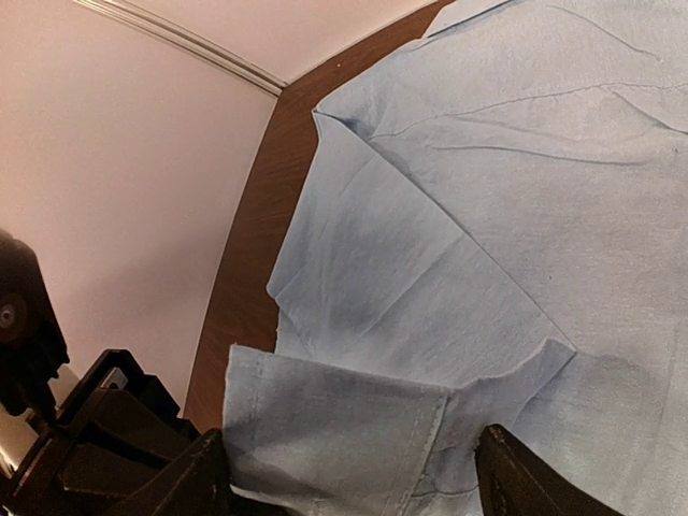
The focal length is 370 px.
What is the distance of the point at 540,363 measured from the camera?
16.6cm

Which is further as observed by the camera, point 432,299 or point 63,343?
point 432,299

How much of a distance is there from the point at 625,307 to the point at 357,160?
0.850 feet

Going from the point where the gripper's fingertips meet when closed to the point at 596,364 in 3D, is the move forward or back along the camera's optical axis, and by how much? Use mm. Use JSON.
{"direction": "forward", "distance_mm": 53}

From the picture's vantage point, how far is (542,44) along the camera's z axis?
0.206 m

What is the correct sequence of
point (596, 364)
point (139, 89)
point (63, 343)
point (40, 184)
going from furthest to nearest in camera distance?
point (139, 89) → point (40, 184) → point (596, 364) → point (63, 343)

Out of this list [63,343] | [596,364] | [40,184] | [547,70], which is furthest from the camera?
[40,184]

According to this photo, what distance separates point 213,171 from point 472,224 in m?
0.544

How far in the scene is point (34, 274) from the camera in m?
0.082

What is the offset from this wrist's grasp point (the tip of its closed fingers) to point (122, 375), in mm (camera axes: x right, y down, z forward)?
(-107, 1, 48)

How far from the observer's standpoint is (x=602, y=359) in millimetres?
143

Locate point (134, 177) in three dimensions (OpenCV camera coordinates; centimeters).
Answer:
(-36.9, -13.4, 54.4)

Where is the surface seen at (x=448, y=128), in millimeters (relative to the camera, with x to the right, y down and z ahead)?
(77, -98, 264)

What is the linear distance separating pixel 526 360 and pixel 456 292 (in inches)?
2.53

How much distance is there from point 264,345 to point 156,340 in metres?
0.304

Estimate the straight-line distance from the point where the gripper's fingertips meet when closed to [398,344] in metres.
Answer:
0.155

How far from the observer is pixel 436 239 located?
0.806 ft

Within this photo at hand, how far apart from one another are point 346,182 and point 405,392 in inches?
10.77

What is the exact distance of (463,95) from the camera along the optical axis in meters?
0.258

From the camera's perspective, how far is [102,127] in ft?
1.633

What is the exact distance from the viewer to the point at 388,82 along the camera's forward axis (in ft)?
1.095

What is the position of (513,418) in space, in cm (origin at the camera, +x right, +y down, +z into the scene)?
(8.7, 8.6, 16.6)

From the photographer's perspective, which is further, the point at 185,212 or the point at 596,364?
the point at 185,212

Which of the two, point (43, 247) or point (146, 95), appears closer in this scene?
point (43, 247)

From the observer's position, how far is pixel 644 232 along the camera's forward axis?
0.462 feet

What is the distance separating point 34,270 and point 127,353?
0.256 feet

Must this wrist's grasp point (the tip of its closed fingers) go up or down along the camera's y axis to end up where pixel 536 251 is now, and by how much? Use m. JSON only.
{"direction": "up", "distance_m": 0.057}
